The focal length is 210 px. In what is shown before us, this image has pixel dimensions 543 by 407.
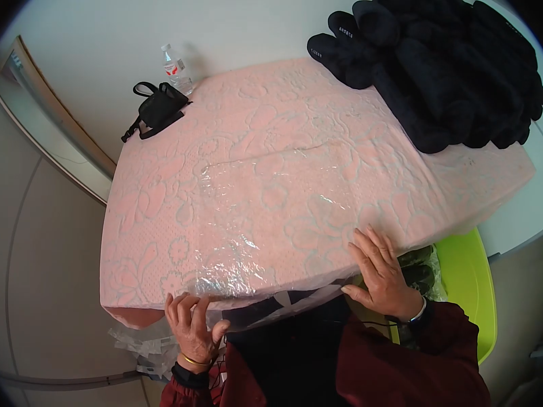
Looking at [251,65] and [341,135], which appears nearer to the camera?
[341,135]

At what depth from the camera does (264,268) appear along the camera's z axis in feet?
1.125

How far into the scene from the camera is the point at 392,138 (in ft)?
1.459

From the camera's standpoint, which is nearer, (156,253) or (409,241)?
(409,241)

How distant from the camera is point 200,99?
626mm

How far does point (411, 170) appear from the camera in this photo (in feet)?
1.305

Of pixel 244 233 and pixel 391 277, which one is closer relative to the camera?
pixel 391 277

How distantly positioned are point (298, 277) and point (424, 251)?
786mm

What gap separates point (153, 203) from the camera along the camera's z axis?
442 millimetres

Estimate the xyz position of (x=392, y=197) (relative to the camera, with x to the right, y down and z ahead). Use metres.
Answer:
(0.246, -0.015, 0.375)

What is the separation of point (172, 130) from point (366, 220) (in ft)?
1.913

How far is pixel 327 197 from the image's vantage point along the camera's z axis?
393 millimetres

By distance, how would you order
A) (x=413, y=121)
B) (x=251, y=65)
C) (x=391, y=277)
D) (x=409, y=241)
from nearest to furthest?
(x=391, y=277) < (x=409, y=241) < (x=413, y=121) < (x=251, y=65)

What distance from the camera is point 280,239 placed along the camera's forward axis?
1.202 ft

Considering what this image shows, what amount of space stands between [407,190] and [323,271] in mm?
253

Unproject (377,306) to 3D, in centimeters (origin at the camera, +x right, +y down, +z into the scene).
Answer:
(16.9, 16.1, 26.9)

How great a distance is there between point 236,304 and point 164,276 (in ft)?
0.587

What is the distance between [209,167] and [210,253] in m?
0.198

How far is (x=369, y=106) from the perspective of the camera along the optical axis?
513 millimetres

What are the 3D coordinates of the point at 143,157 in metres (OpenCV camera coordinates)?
(-0.378, -0.142, 0.525)

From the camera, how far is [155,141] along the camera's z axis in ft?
1.803

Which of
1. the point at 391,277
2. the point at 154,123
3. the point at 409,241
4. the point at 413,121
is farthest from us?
the point at 154,123

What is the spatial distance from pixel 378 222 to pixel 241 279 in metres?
0.274
